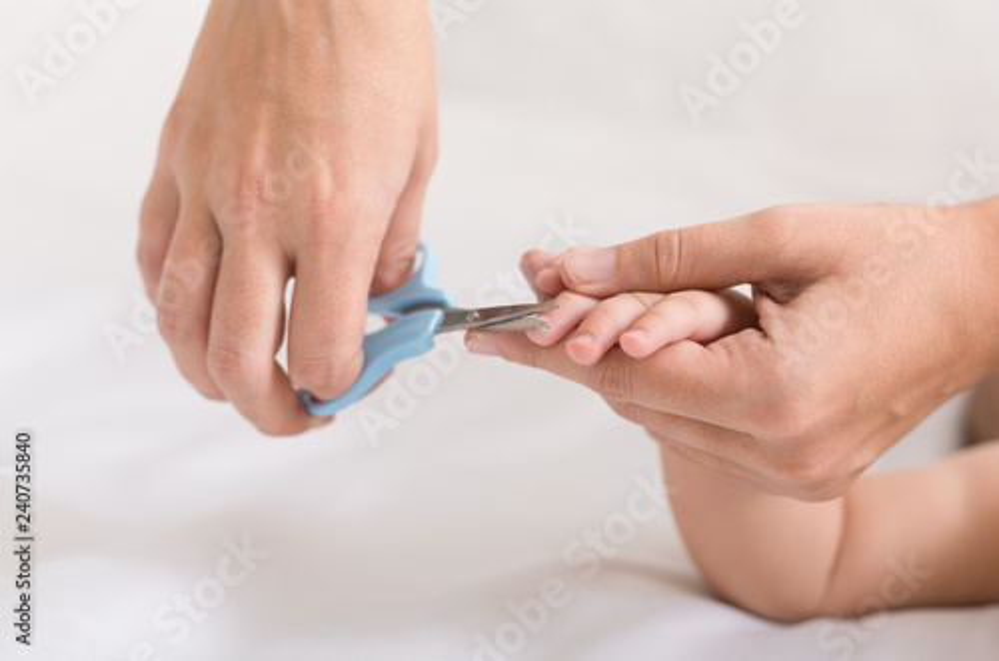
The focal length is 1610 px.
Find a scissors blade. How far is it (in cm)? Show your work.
Pixel: (494, 318)
Opposite edges: (440, 326), (556, 306)
Span in pixels = sqrt((556 - 440)**2 + (326 - 306)**2) = 118 px
True span ~ 2.9 cm
Depth = focal length * true span / span in pixels = 1610 * 2.9 / 118 = 39.6 cm
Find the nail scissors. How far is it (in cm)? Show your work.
Pixel: (420, 328)
Opposite edges: (298, 392), (554, 302)
Span in pixels = sqrt((554 - 298)**2 + (392 - 302)**2) = 271 px
True span ~ 7.0 cm
Depth = focal length * true span / span in pixels = 1610 * 7.0 / 271 = 41.6 cm
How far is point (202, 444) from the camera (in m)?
0.501
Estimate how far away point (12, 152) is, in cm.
57.2
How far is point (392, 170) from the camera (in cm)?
40.8
